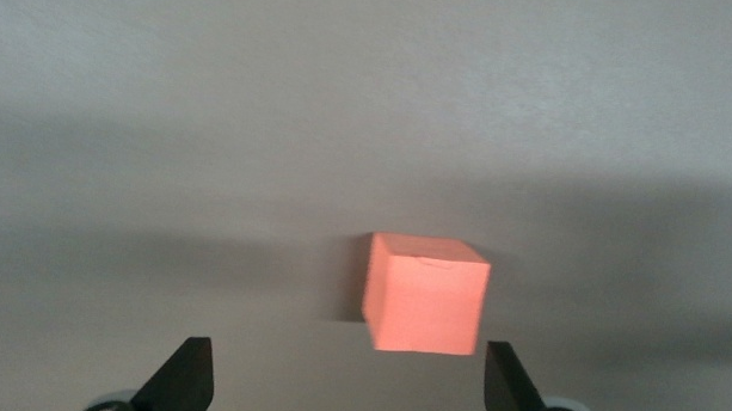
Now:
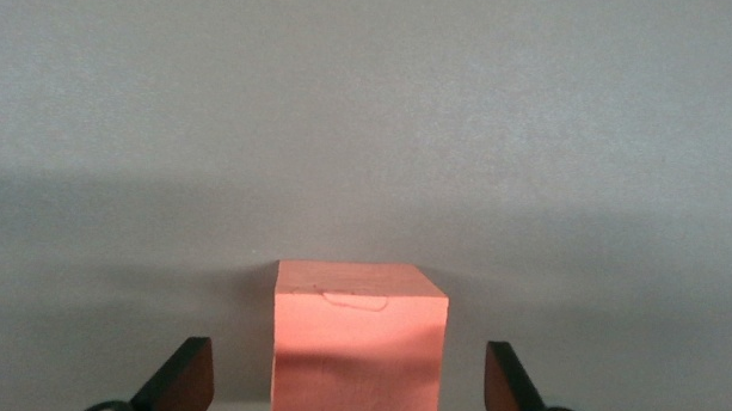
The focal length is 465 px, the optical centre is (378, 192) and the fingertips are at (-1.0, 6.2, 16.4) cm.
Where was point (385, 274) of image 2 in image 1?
[446, 246]
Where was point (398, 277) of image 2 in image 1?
[454, 249]
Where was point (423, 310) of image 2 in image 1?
[475, 271]
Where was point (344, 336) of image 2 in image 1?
[428, 283]
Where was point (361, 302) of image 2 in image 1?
[437, 263]
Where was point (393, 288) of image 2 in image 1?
[454, 256]
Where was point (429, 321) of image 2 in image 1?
[478, 279]
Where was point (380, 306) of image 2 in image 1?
[449, 266]
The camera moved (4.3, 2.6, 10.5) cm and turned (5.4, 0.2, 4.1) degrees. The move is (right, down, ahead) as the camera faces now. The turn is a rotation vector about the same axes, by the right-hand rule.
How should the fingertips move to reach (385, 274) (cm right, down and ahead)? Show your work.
In image 1: (446, 246)
Lens distortion: small
Without the rotation = (446, 246) rotated by (-5.4, -0.2, -4.1) degrees = (451, 286)
Parallax in x = 451 - 385 = 66 px
Pixels from centre = 451 - 378 = 73 px
Depth = (focal length × move right - pixels from centre × move ahead) / parallax = (465 × 4.3 - 73 × 10.5) / 66 = (1999.5 - 766.5) / 66 = 1233 / 66 = 18.7 cm
Right of the camera = (x - centre x) × depth / focal length = (385 - 378) × 18.7 / 465 = 0.3 cm
Down from the camera = (y - centre y) × depth / focal length = (274 - 192) × 18.7 / 465 = 3.3 cm
From the fingertips = (right, down, depth) - fingertips = (0.3, 3.3, 18.7) - (-1.0, 6.2, 16.4) = (1.3, -2.9, 2.3) cm
Would the fingertips close on that exact spot? no
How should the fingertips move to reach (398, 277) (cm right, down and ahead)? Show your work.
In image 1: (454, 249)
Lens distortion: small
Without the rotation = (454, 249) rotated by (-5.4, -0.2, -4.1) degrees = (459, 288)
Parallax in x = 459 - 398 = 61 px
Pixels from centre = 459 - 378 = 81 px
Depth = (focal length × move right - pixels from centre × move ahead) / parallax = (465 × 4.3 - 81 × 10.5) / 61 = (1999.5 - 850.5) / 61 = 1149 / 61 = 18.8 cm
Right of the camera = (x - centre x) × depth / focal length = (398 - 378) × 18.8 / 465 = 0.8 cm
Down from the camera = (y - centre y) × depth / focal length = (277 - 192) × 18.8 / 465 = 3.4 cm
From the fingertips = (right, down, depth) - fingertips = (0.8, 3.4, 18.8) - (-1.0, 6.2, 16.4) = (1.8, -2.8, 2.4) cm
Would the fingertips close on that exact spot? no
